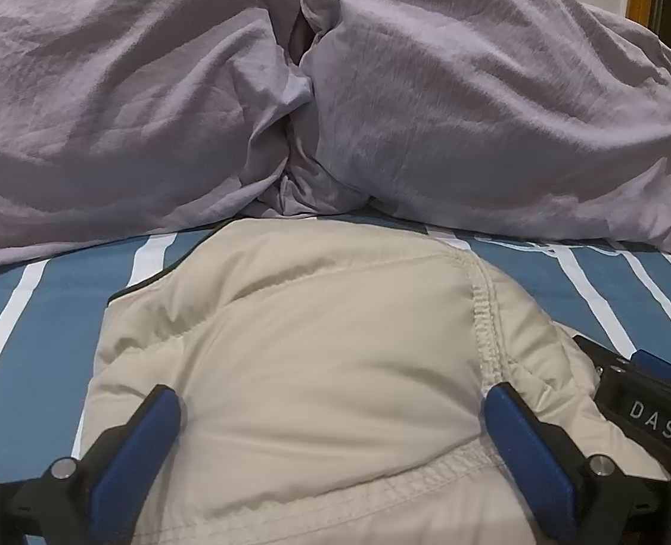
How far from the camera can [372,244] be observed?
13.5cm

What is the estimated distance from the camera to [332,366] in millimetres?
104

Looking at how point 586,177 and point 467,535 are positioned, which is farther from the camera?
point 586,177

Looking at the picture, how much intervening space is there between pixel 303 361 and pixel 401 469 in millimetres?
43

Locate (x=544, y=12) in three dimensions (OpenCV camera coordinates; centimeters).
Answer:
(19.1, -24.4, 23.2)

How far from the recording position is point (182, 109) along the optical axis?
255 millimetres

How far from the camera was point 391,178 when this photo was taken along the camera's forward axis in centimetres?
30.6

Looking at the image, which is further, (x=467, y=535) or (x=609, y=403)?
(x=609, y=403)

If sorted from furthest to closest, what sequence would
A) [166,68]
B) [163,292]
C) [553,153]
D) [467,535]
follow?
[553,153] → [166,68] → [163,292] → [467,535]

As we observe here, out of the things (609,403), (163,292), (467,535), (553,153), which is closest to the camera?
(467,535)

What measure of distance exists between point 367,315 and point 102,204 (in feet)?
0.899

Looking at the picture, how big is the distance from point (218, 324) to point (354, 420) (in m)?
0.059

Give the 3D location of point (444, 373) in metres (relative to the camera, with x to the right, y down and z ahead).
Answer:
(0.033, 0.031, 0.105)

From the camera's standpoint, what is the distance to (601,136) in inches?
10.96

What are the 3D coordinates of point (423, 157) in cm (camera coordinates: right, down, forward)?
(7.3, -9.6, 28.7)

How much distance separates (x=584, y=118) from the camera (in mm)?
273

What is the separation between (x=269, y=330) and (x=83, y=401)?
0.156 m

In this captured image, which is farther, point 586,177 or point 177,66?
point 586,177

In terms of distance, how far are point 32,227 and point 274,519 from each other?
334mm

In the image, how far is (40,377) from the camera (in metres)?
0.179

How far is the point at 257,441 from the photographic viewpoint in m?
0.094

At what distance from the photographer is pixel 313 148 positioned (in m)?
0.311

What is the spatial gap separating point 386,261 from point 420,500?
3.17 inches
